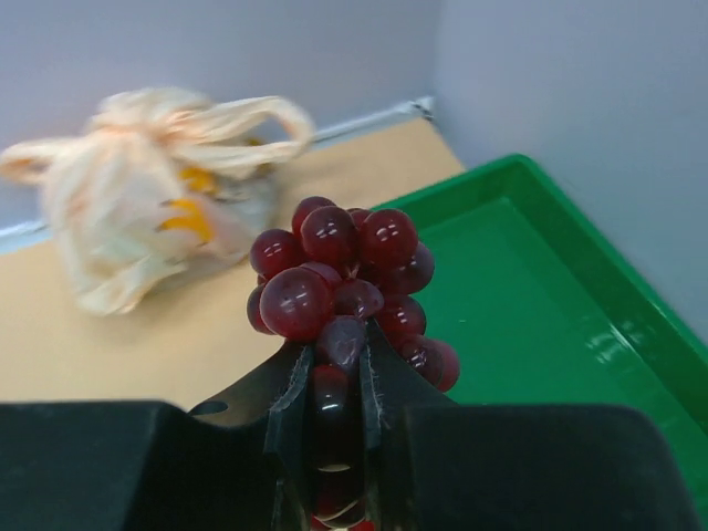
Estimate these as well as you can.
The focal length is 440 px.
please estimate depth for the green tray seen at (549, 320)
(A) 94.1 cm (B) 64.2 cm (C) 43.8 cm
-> (C) 43.8 cm
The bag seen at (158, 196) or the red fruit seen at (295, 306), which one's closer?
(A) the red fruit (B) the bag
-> (A) the red fruit
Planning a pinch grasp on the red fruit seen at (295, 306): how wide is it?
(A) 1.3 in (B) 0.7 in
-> (B) 0.7 in
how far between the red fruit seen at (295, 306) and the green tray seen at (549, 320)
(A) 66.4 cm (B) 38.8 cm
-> (B) 38.8 cm
